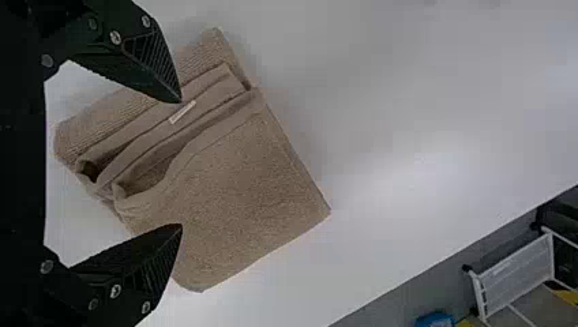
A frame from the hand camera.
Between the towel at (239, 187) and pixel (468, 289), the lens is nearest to the towel at (239, 187).
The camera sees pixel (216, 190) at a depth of 11in.
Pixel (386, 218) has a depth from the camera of 16in.
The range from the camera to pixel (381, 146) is 14in.
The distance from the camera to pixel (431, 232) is 17in.
